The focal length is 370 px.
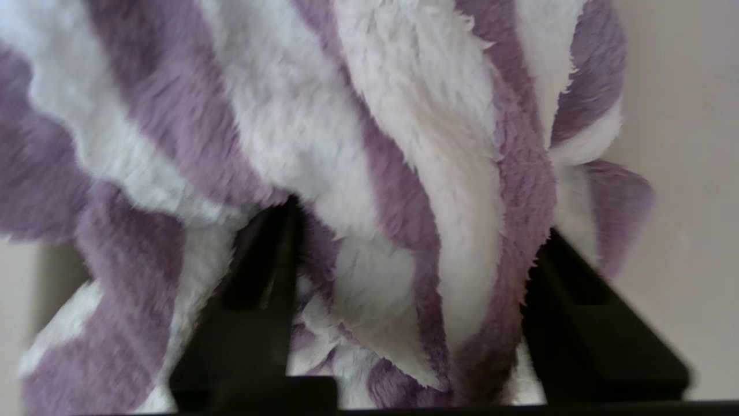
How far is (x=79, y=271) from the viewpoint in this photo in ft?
0.383

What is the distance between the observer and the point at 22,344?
0.381 ft

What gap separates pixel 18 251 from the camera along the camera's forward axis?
0.341 feet

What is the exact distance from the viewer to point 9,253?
10.3 centimetres
